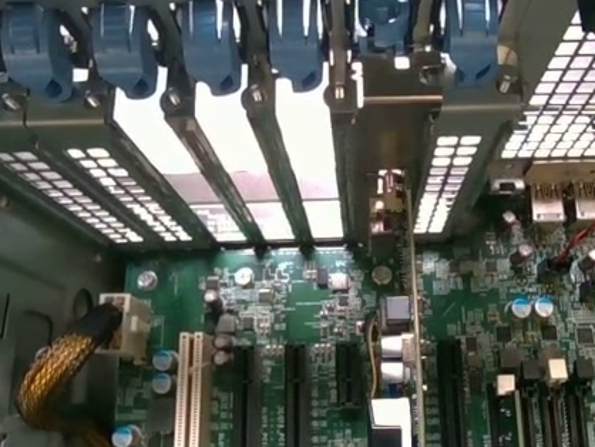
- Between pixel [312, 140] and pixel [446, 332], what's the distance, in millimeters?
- 110 mm
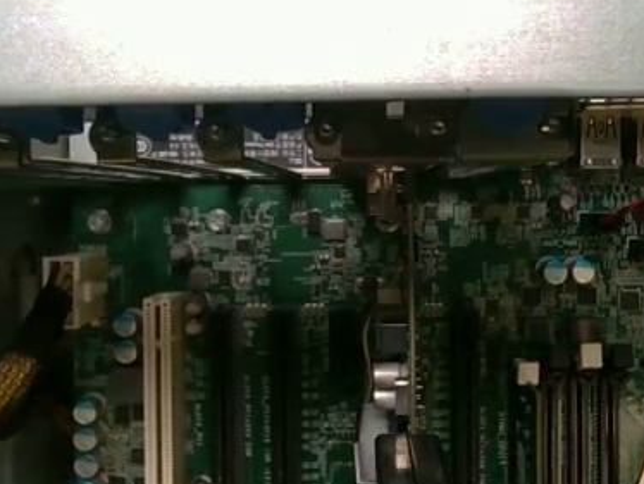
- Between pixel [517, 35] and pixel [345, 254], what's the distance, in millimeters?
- 158 mm
